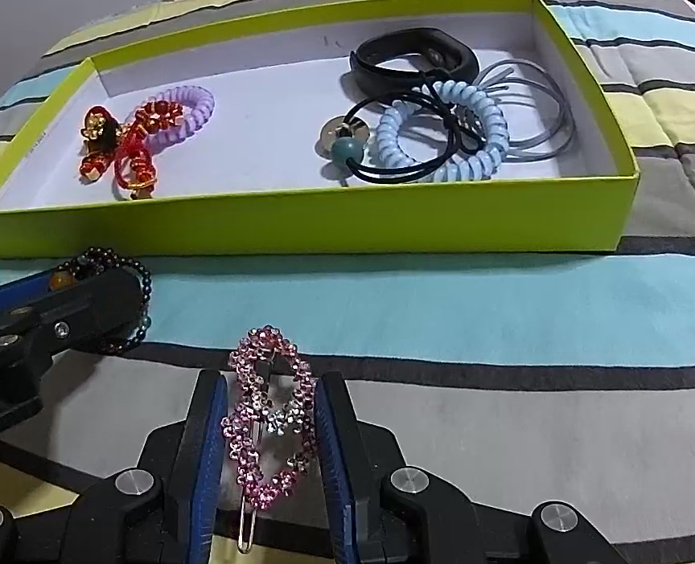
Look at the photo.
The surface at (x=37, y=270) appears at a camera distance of 7.6 inches.
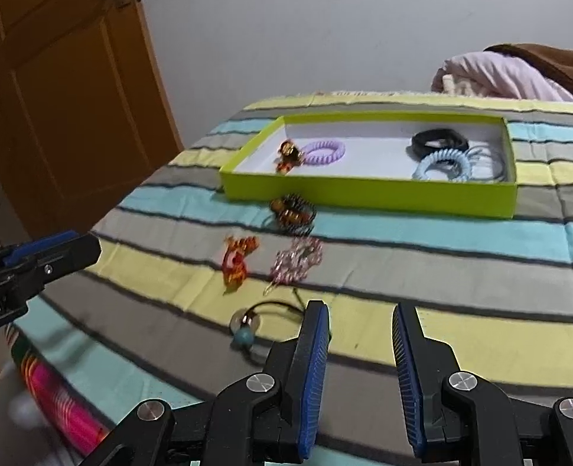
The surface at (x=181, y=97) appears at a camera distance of 56.5 inches.
